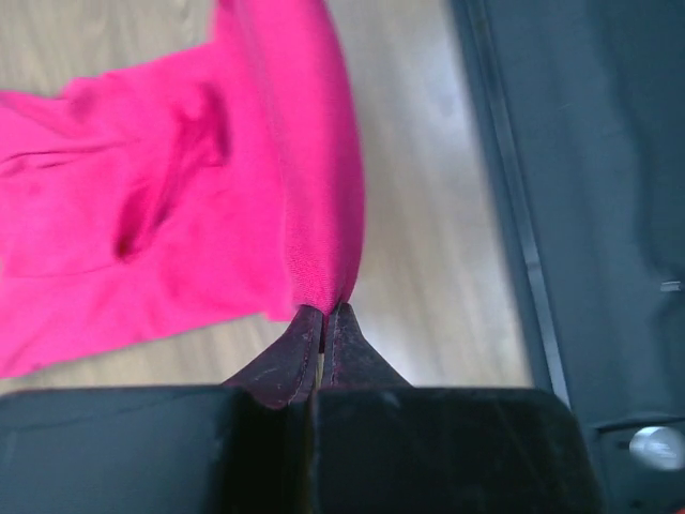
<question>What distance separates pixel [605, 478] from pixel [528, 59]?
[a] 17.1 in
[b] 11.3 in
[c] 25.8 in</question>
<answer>b</answer>
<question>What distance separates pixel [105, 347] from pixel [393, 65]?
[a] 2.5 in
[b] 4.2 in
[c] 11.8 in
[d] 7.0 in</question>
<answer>c</answer>
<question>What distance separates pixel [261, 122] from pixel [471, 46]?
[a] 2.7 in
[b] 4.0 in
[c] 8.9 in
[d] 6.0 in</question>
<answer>d</answer>
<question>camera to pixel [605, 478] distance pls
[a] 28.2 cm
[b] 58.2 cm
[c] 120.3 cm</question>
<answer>a</answer>
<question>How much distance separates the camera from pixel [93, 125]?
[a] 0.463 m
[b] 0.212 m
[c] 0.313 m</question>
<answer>c</answer>
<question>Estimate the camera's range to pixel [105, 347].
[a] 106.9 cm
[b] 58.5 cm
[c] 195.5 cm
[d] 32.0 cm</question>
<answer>d</answer>
